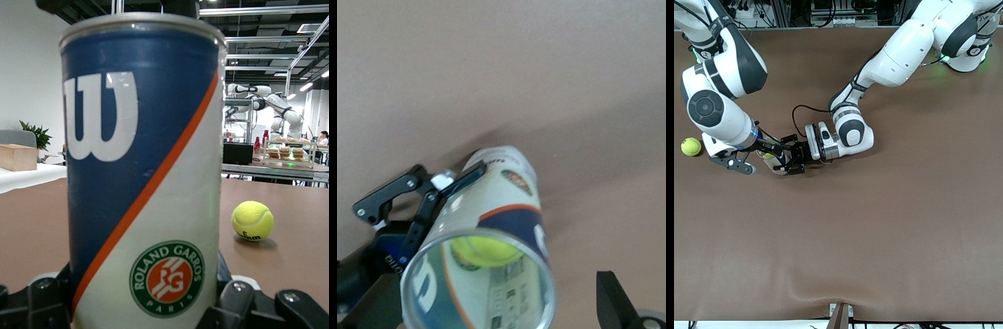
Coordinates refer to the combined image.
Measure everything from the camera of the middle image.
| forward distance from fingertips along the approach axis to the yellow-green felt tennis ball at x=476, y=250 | 77 millimeters. |
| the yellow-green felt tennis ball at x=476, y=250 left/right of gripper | Left. |
